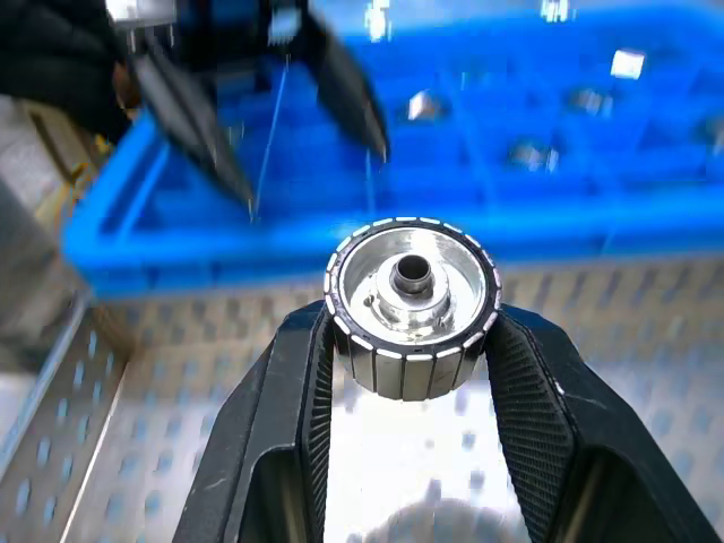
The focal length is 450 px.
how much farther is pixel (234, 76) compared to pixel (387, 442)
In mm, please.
About 27 mm.

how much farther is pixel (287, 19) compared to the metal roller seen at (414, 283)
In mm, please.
About 96 mm.

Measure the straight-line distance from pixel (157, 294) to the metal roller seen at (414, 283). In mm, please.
About 130 mm.

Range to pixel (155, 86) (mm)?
About 150 mm.

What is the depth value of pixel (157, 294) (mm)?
About 178 mm.

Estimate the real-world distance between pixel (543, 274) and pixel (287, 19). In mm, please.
About 147 mm.

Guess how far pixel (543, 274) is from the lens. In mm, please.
About 176 mm.

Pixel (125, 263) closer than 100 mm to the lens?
Nope.

